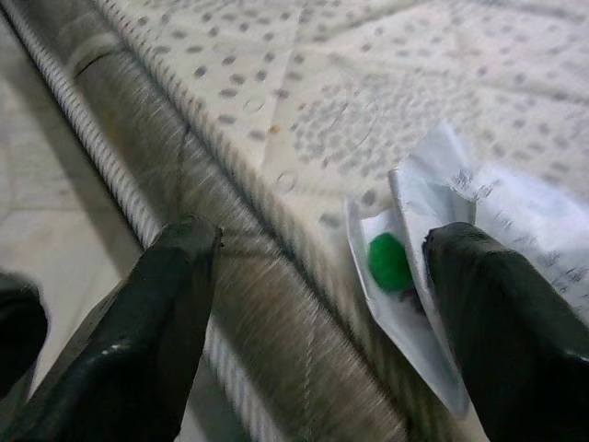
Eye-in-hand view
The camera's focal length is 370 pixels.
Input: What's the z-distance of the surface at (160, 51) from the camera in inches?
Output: 7.8 in
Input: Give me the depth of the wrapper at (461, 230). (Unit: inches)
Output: 3.7 in
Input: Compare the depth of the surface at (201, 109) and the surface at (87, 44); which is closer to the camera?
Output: the surface at (201, 109)
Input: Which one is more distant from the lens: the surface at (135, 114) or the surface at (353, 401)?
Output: the surface at (135, 114)
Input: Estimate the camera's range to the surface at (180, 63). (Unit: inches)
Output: 7.6 in
